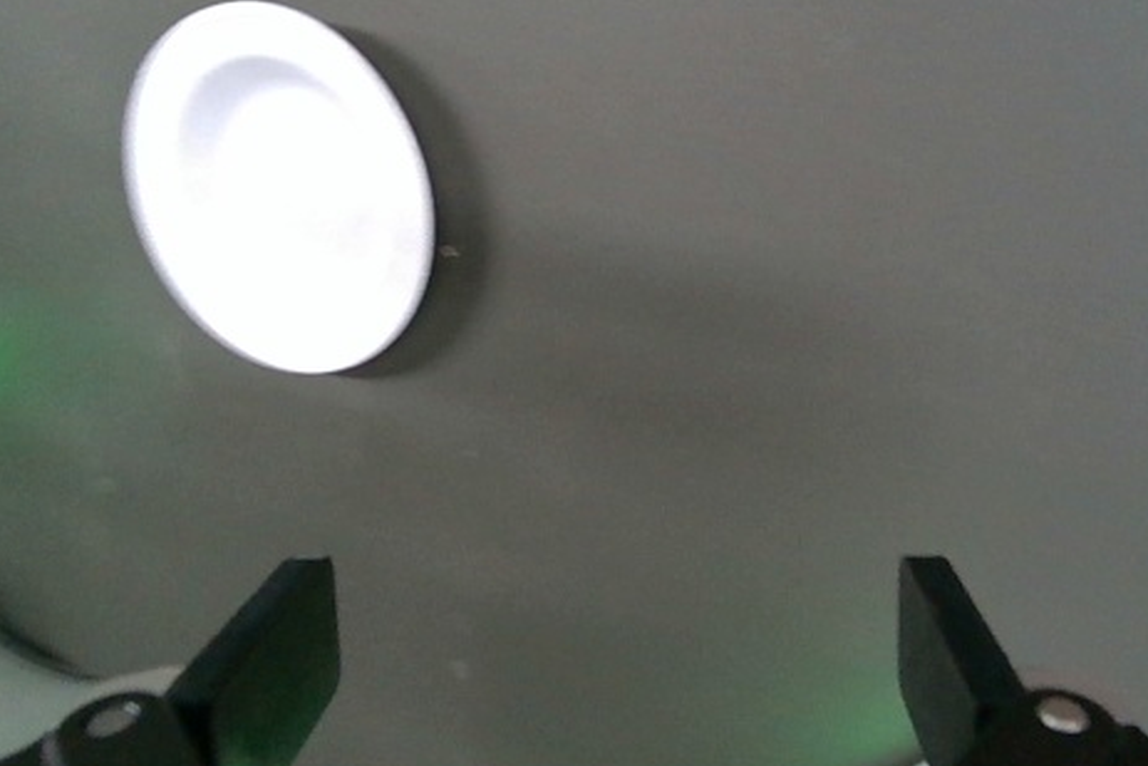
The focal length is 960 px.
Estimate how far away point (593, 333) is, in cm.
53.8
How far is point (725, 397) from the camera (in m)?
0.518
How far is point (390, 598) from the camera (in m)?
0.654
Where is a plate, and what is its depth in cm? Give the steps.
Location: (276, 174)
Edge pixels: (192, 14), (365, 360)
Span in pixels = sqrt((365 - 192)^2 + (360 - 14)^2) = 387 px
Physical span ≈ 22.1 cm
Depth = focal length * physical span / span in pixels = 960 * 22.1 / 387 = 54.8 cm
